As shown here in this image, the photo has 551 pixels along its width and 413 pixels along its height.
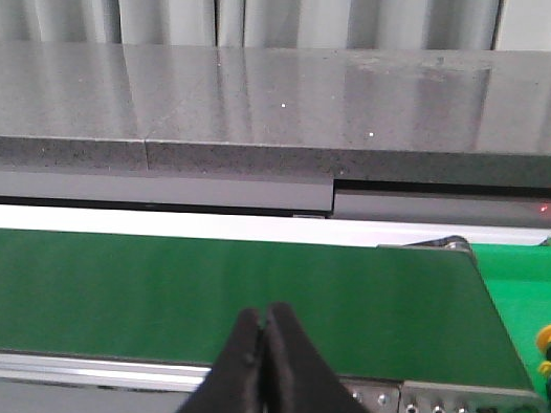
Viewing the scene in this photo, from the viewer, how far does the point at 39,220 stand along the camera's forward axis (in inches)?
24.04

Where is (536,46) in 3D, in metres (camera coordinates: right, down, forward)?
(0.527, -0.323, 1.068)

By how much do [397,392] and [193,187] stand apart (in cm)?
38.3

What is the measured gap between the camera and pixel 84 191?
2.085ft

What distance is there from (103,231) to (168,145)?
12.5cm

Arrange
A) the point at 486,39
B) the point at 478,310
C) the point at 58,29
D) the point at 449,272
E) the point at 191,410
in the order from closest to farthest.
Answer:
the point at 191,410 → the point at 478,310 → the point at 449,272 → the point at 486,39 → the point at 58,29

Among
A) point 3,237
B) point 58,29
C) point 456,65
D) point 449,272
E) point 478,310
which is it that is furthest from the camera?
point 58,29

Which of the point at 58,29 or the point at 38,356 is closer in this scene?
the point at 38,356

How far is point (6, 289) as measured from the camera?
375mm

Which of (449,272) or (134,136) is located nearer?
(449,272)

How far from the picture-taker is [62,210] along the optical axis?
63.5cm

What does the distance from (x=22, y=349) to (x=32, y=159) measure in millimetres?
348

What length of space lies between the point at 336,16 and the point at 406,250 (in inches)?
30.86

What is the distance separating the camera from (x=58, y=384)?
32.7 cm

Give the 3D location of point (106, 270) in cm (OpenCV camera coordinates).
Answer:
(-13.1, 5.0, 39.7)

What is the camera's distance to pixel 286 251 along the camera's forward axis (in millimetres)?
426

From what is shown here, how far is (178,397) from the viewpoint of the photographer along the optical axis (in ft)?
1.244

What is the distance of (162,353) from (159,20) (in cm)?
98.9

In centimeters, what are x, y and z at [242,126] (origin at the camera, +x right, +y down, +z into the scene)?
(-4.1, -9.9, 63.5)

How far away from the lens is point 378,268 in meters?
0.405

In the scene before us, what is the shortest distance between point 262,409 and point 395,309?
0.295 meters

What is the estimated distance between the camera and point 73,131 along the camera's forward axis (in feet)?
2.006
